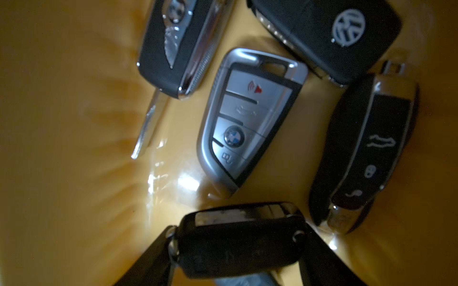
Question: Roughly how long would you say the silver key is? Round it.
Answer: Around 3 inches

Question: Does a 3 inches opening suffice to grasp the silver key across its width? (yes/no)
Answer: Yes

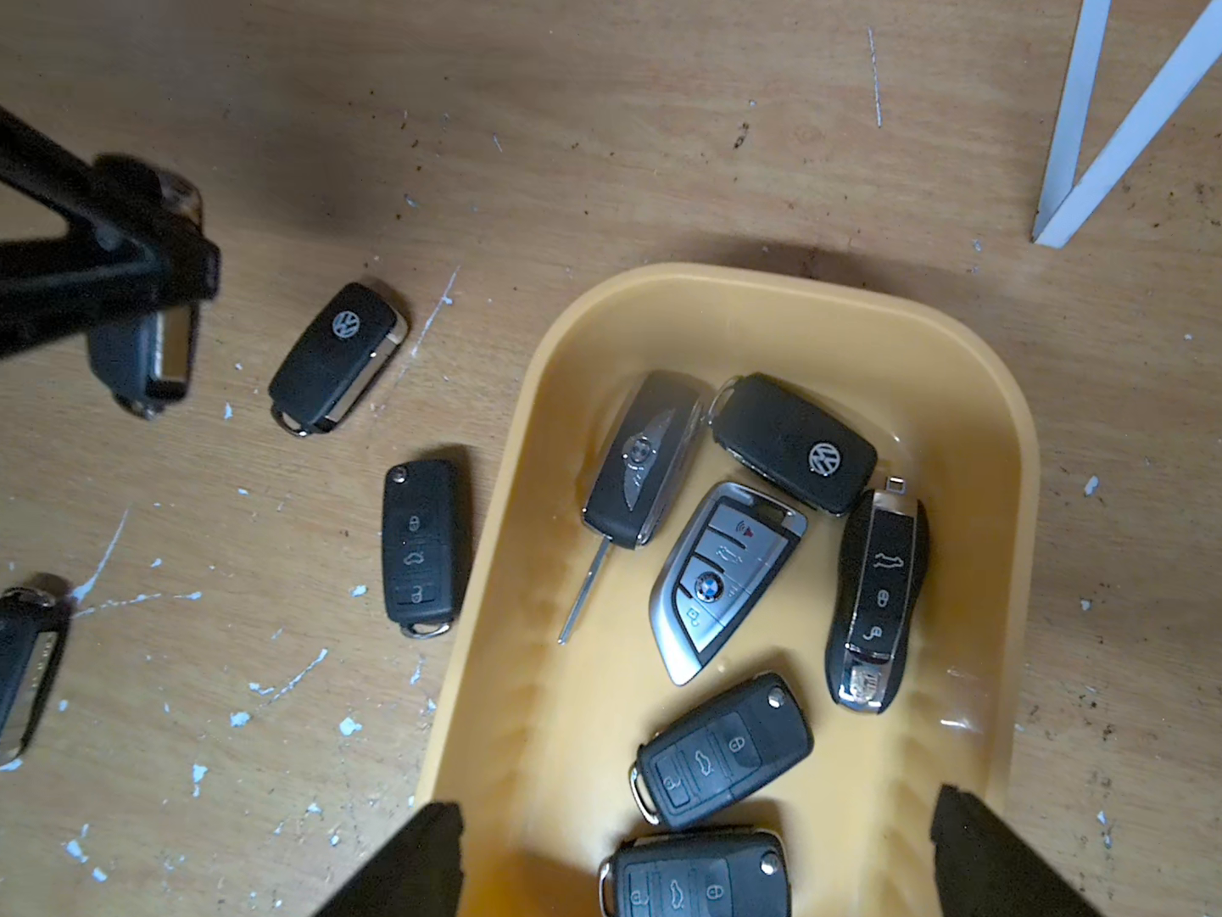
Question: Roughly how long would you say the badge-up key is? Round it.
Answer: Around 3 inches

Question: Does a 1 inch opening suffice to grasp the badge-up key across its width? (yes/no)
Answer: No

